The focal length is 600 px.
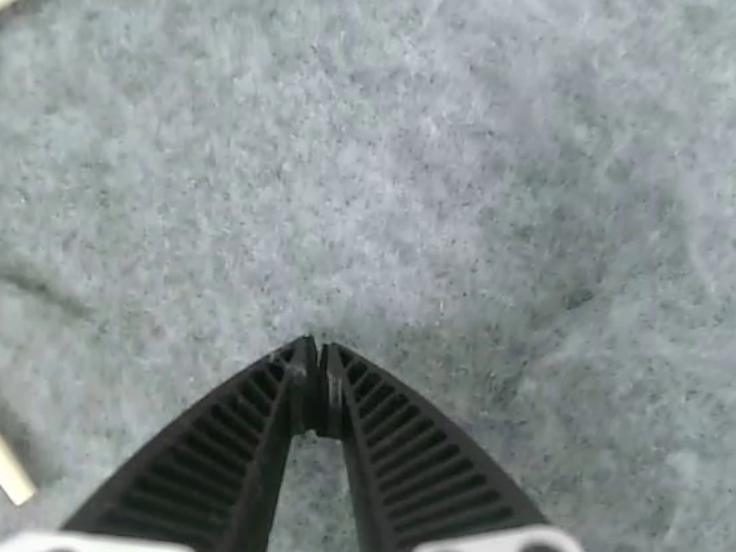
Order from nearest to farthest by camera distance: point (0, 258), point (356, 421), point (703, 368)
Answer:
point (356, 421)
point (0, 258)
point (703, 368)

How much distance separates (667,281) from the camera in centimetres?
16.0

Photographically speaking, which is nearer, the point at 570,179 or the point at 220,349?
the point at 220,349

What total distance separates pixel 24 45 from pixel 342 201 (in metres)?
0.086

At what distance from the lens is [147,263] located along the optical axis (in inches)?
5.55

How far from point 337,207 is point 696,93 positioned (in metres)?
0.110

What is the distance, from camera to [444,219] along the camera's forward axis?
15.4 cm

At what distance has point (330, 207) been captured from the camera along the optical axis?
150mm

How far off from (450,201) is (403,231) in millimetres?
15

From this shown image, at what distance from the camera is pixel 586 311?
0.511ft

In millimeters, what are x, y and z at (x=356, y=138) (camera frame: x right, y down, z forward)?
(-3, -36, 154)

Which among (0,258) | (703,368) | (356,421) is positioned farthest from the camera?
(703,368)

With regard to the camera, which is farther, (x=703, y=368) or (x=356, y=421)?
(x=703, y=368)

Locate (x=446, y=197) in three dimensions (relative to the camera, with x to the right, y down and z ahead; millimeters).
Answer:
(20, -21, 155)

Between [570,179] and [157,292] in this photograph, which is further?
[570,179]

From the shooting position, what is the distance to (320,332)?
145mm

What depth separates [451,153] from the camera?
0.157 m

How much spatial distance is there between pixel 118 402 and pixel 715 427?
0.482 feet

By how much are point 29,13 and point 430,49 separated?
10.1 centimetres

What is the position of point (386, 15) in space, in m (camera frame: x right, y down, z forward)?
(0.005, -0.070, 0.160)

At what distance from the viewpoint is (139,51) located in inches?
5.82

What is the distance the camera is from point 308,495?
137 millimetres

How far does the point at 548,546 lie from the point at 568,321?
8.8 cm
